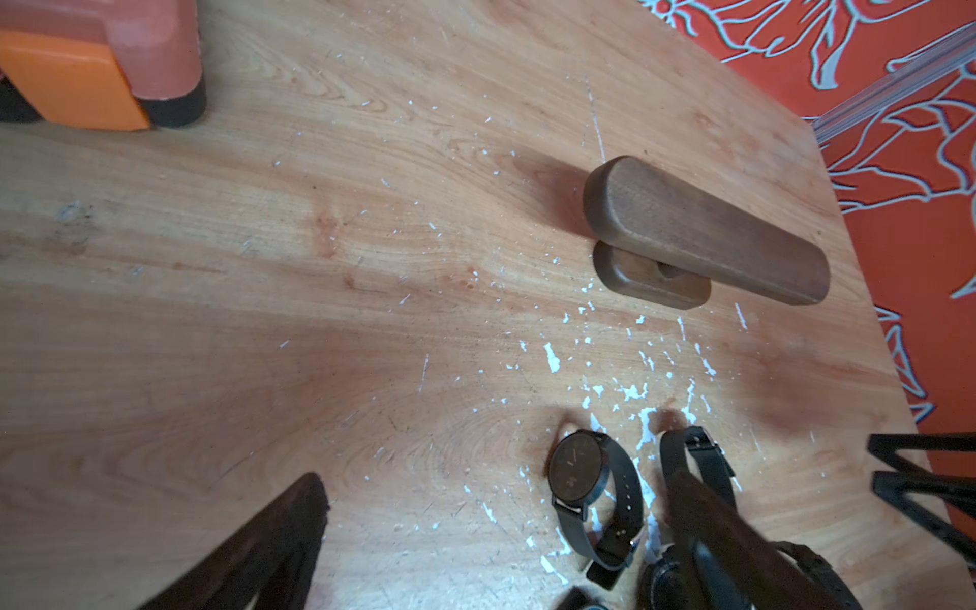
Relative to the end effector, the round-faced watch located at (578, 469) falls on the right.
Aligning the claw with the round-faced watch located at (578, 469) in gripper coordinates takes 4.9 cm right and 8.7 cm down.
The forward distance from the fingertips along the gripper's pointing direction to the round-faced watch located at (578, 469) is 7.2 cm.
